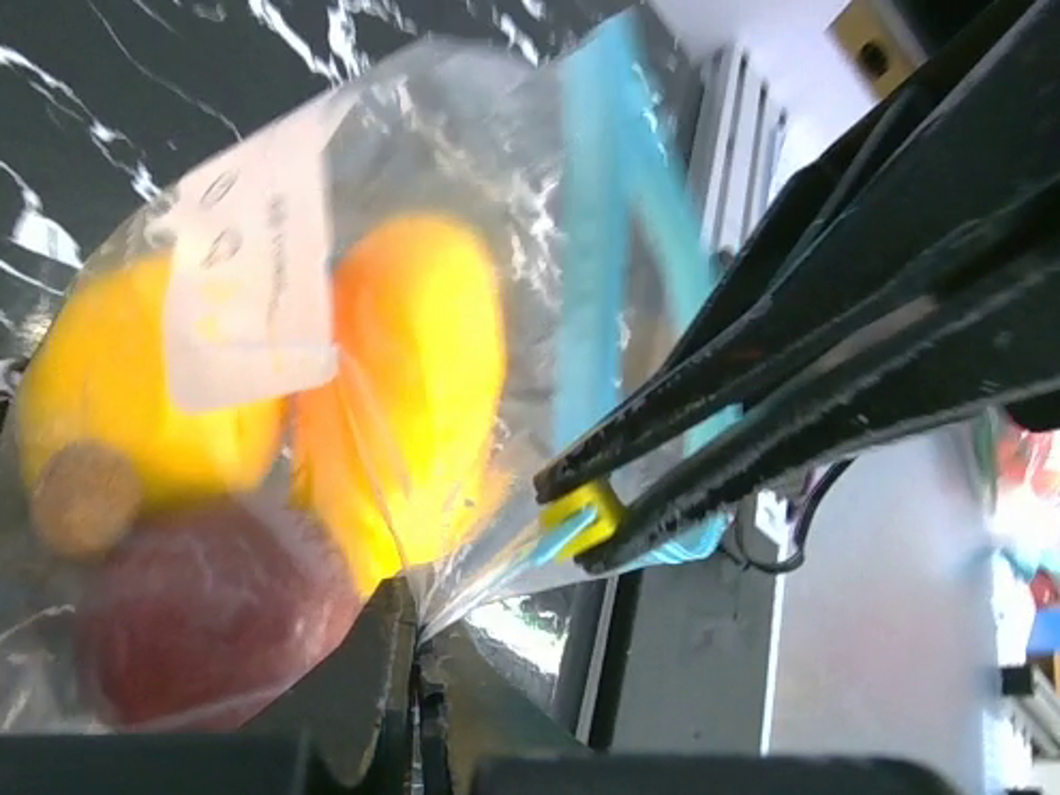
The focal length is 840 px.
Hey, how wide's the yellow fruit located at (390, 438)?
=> 0.033 metres
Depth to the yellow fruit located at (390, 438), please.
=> 0.153 metres
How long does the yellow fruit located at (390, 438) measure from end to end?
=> 0.073 metres
